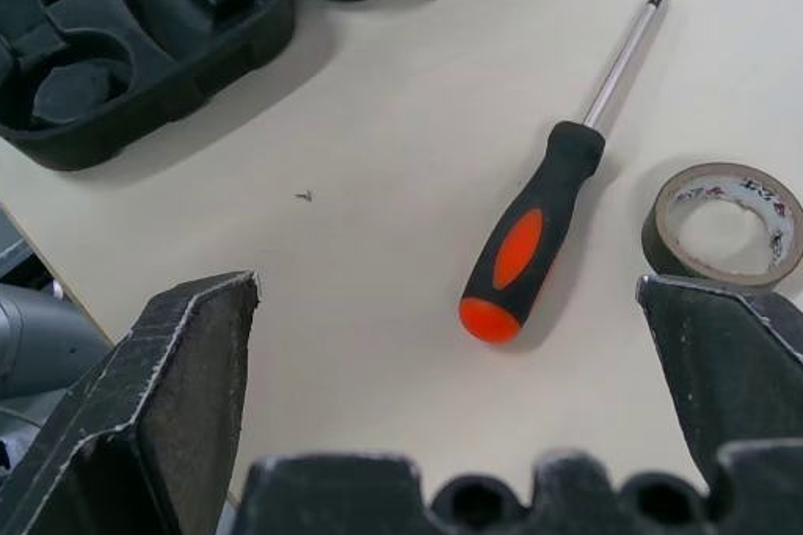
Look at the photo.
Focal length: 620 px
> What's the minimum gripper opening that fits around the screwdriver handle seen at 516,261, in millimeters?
23 millimeters.
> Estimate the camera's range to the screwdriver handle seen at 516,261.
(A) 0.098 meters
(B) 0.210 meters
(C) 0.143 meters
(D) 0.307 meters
(B)
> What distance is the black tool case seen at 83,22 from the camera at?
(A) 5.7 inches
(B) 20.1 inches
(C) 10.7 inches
(C)
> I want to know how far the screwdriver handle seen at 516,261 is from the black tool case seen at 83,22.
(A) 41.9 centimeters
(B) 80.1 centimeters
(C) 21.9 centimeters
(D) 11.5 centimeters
(C)
